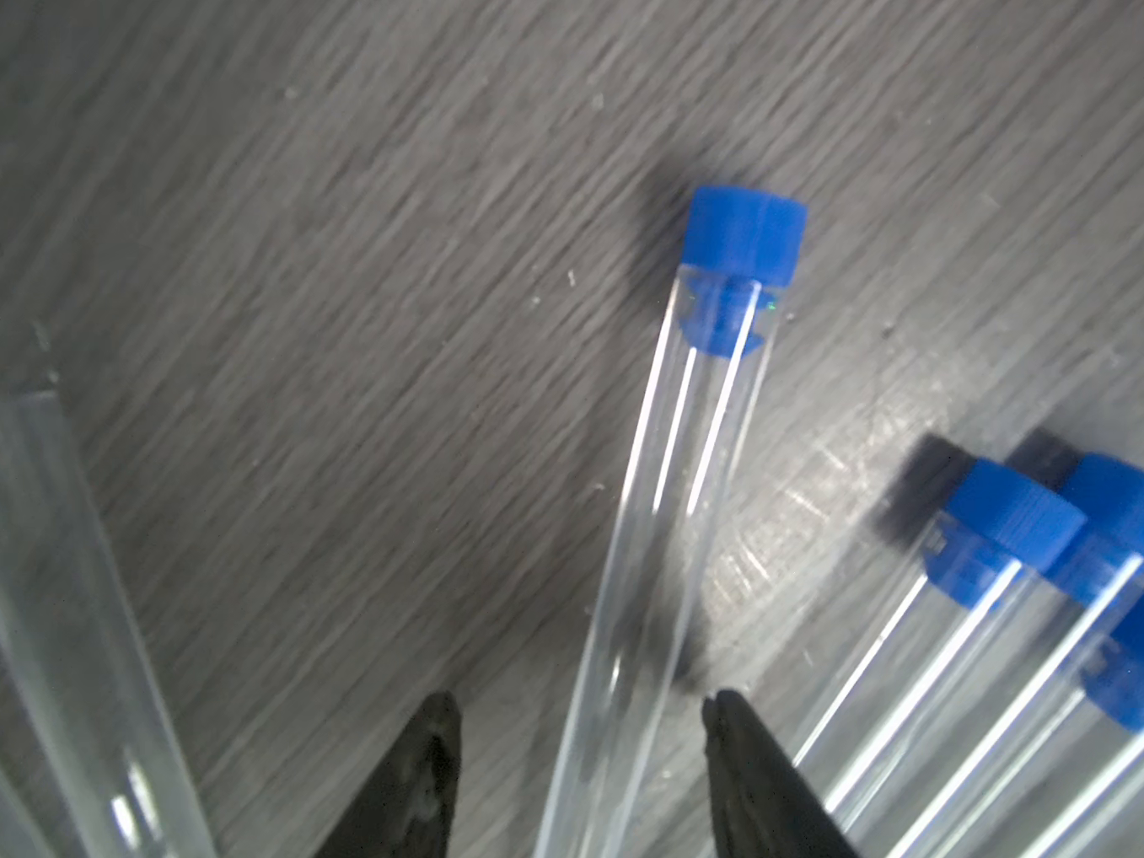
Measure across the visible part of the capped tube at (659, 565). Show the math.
Real span ≈ 1.8 cm
Edges: (607, 552), (706, 577)
Apparent span = √((706 - 607)² + (577 - 552)²) = 102 px
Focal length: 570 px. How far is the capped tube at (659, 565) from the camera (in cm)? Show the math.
Depth = focal length · real span / apparent span = 570 · 1.8 / 102 = 10.1 cm
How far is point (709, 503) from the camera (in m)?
0.094
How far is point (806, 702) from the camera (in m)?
0.103
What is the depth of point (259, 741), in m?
0.100
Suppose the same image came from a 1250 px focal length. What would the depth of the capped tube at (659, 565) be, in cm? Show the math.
Depth = focal length · real span / apparent span = 1250 · 1.8 / 102 = 22.1 cm
